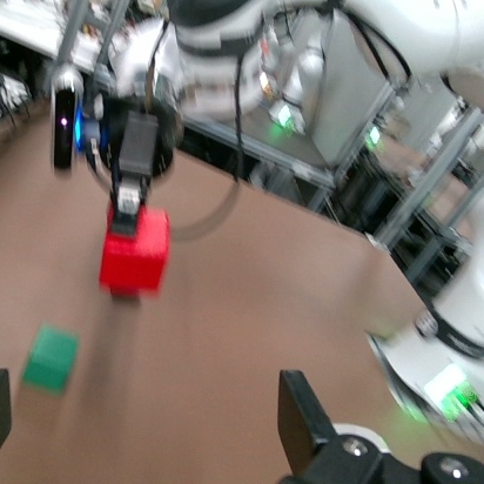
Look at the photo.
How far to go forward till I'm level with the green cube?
360 mm

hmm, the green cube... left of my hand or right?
left

